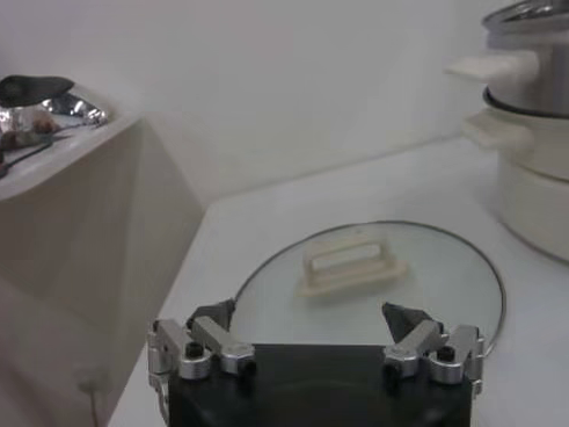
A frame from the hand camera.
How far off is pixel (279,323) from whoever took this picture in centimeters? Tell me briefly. Maybe 39.3 cm.
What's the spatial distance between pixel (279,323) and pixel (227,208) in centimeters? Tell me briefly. Best guess: 34.5 cm.
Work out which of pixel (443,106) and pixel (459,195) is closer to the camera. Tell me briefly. Going with pixel (459,195).
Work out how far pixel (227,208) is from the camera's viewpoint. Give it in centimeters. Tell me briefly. Somewhere near 70.0 cm.
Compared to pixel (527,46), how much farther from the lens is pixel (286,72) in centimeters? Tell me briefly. By about 35.9 cm.
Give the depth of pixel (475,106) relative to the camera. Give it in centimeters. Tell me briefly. Roughly 66.3 cm from the viewpoint.
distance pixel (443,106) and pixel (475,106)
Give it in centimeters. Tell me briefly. Roughly 5.8 cm.
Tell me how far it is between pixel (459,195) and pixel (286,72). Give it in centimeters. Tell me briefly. Just about 34.7 cm.
